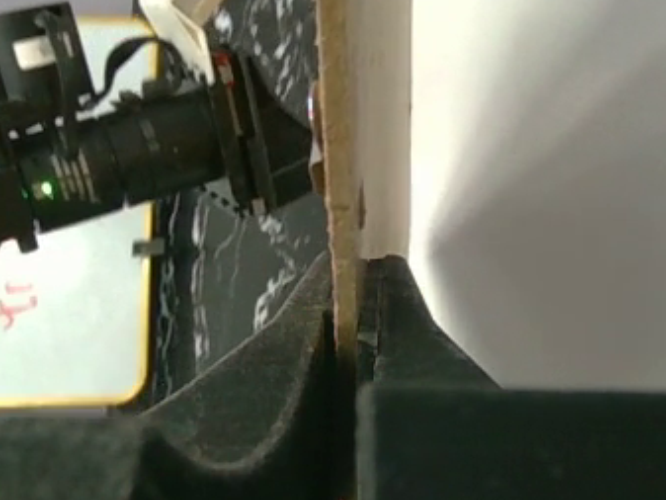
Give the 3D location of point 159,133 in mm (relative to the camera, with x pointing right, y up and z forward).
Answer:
(-99, 68, 500)

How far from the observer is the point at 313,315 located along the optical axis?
11.3 centimetres

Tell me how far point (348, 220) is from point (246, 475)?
5.6 cm

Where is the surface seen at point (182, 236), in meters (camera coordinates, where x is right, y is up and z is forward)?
(-0.132, 0.014, 0.779)

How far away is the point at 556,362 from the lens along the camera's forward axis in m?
0.465

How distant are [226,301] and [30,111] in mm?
293

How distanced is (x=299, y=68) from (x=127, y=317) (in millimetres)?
271

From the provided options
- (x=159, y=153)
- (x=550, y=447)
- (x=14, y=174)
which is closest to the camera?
(x=550, y=447)

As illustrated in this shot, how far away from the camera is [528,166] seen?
489mm

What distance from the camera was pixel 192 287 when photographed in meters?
0.758

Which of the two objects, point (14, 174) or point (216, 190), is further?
point (216, 190)

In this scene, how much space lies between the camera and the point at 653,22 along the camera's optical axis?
0.434 meters

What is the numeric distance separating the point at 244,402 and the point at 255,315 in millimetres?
600

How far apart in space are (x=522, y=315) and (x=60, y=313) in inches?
17.54

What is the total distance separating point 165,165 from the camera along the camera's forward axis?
1.651 ft

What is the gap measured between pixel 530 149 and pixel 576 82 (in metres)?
0.047

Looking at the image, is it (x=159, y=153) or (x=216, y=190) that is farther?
(x=216, y=190)

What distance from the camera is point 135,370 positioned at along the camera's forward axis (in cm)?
76.7

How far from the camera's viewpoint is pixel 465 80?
0.532 metres

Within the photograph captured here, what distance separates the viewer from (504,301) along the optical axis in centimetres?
49.5

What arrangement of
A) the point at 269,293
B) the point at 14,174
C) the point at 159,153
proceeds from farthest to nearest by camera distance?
the point at 269,293 → the point at 159,153 → the point at 14,174

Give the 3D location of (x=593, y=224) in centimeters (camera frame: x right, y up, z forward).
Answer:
(14.1, 1.4, 45.2)

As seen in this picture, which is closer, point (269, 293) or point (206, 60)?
point (206, 60)
